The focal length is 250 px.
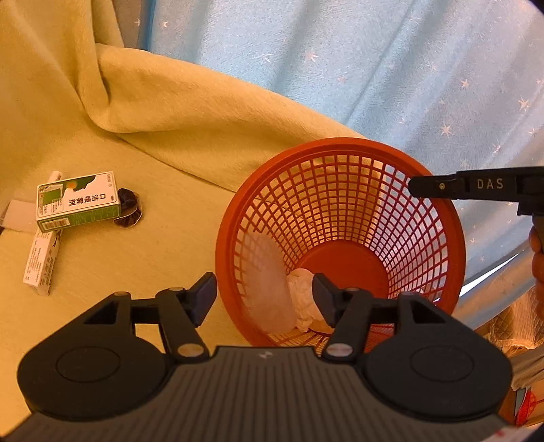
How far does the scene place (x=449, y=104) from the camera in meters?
0.39

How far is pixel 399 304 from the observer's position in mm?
83

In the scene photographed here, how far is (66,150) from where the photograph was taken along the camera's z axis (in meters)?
0.34

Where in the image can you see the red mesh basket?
(343, 163)

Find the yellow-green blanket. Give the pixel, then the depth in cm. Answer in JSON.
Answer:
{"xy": [169, 112], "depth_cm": 34.4}

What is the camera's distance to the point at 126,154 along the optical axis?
1.289 feet

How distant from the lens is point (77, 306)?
0.23 m

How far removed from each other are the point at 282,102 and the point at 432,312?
32.2 centimetres

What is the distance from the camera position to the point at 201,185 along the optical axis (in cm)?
41.0

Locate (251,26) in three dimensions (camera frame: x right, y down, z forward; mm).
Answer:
(-29, -331, 351)

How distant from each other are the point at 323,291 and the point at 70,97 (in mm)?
463

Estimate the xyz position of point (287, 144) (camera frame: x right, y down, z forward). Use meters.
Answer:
(0.026, -0.104, 0.349)

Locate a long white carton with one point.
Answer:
[42,265]

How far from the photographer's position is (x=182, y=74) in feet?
1.03

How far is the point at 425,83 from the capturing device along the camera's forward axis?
39.3 centimetres

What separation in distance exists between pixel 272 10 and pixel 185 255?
414 mm

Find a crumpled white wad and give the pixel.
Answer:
(304,295)

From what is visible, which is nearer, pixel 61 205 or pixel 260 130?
pixel 61 205

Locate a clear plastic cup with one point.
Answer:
(268,282)

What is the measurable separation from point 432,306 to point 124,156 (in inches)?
18.13

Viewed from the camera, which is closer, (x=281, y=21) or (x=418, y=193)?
(x=418, y=193)

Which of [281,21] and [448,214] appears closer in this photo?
[448,214]

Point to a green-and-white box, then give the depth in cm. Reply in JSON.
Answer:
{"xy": [78, 202], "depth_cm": 24.3}
